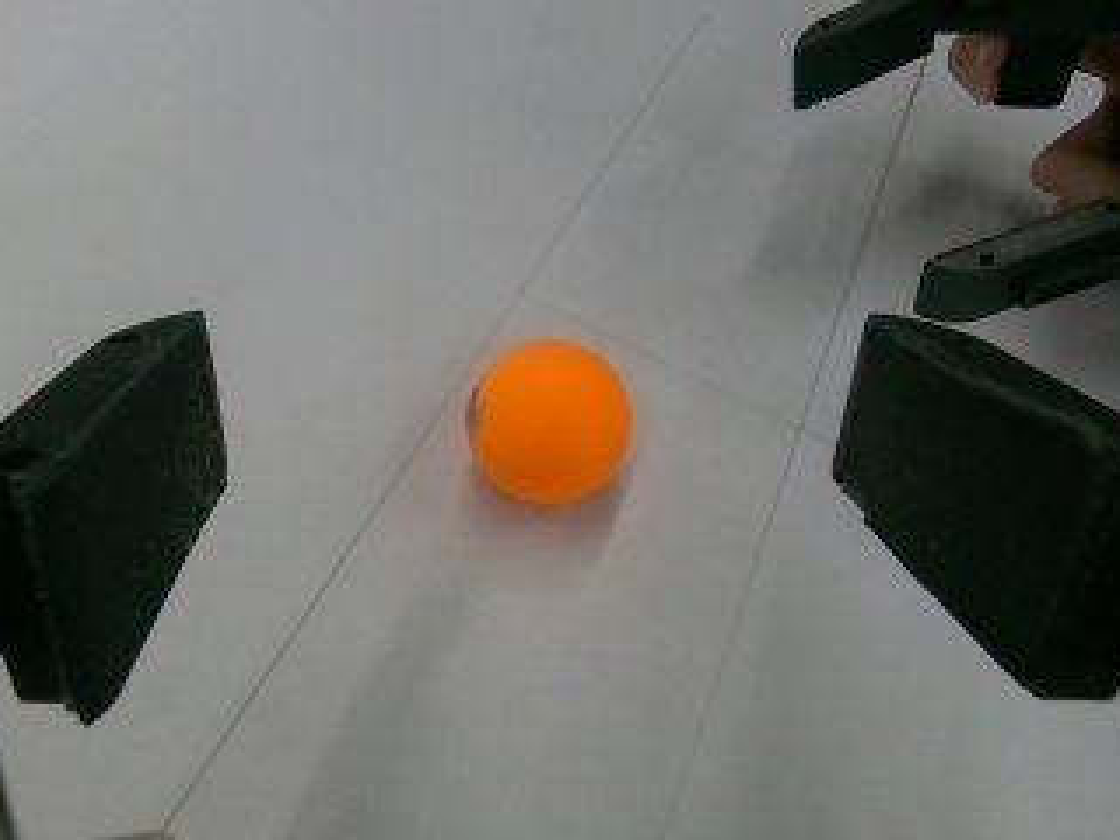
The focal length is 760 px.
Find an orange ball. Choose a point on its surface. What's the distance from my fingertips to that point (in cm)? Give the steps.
Where the fingertips would meet: at (516, 387), depth ≈ 10.8 cm
Orange ball: at (551, 407), depth ≈ 17.0 cm
Ahead = object depth − fingertip depth = 17.0 − 10.8 = 6.2 cm
Right of the fingertips ≈ 1.1 cm
Down from the fingertips ≈ 0.2 cm
Total distance = √(ahead² + right² + down²) = √(6.2² + 1.1² + 0.2²) = 6.3 cm
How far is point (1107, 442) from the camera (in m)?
0.06
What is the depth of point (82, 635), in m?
0.07
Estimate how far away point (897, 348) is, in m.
0.09
